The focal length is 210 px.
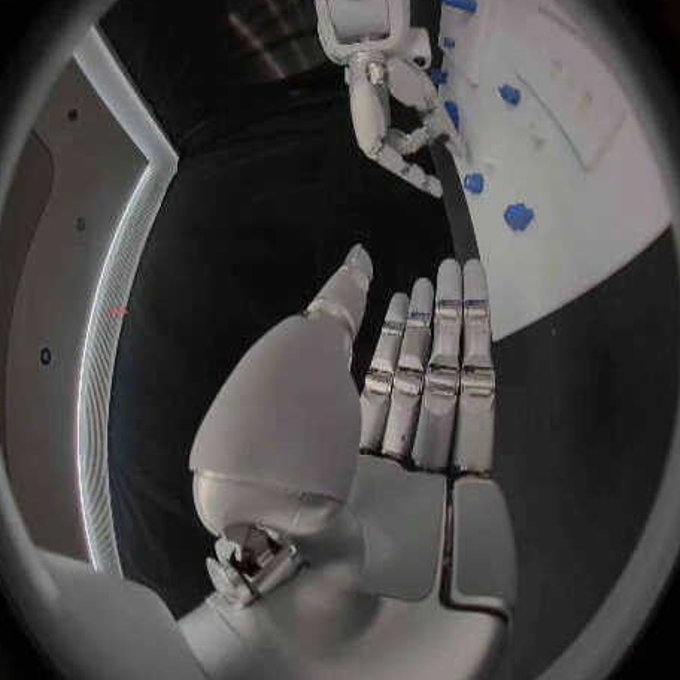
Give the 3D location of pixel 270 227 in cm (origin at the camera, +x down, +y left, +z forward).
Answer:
(-37.7, 29.0, 77.4)

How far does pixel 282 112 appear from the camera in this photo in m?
0.947

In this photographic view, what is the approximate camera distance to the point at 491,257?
0.195m

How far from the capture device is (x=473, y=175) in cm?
18.5

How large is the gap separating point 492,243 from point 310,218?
2.309 ft

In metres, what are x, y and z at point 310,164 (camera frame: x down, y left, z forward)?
(-0.663, 0.136, 0.820)

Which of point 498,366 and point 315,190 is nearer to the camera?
point 498,366

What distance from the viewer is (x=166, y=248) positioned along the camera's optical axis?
834 millimetres

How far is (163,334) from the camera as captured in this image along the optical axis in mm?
728

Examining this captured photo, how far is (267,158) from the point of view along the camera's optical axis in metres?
0.880

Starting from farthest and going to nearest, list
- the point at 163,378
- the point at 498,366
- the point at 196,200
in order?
the point at 196,200 > the point at 163,378 > the point at 498,366

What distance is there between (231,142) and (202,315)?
984 mm

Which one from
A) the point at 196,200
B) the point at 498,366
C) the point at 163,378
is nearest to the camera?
the point at 498,366

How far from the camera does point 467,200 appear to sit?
233 mm

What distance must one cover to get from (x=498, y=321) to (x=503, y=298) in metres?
0.022

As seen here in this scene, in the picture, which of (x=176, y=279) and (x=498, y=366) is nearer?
(x=498, y=366)

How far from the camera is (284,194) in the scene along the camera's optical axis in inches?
31.61

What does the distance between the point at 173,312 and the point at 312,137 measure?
98.4 cm

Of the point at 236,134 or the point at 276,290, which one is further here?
the point at 236,134

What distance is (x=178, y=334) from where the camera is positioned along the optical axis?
0.724 metres

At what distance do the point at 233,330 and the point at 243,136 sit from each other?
3.502 ft

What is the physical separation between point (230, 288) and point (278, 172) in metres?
0.525

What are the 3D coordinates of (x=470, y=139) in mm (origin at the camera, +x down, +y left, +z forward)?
(-214, -176, 187)
